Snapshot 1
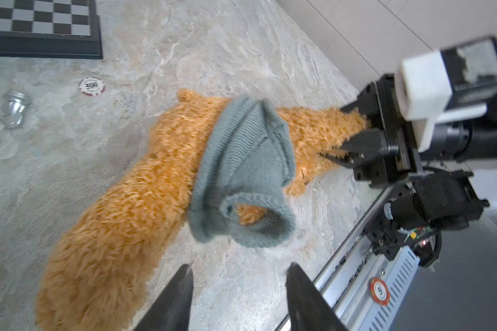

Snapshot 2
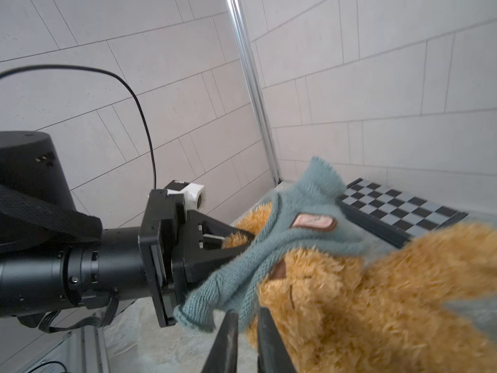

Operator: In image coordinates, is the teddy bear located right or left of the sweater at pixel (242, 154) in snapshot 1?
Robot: left
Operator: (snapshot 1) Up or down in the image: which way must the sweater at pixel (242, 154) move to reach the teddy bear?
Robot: down
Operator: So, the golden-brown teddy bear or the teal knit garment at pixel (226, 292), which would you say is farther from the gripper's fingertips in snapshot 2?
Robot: the golden-brown teddy bear
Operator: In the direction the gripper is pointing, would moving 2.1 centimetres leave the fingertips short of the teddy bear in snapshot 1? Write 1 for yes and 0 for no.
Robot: 1
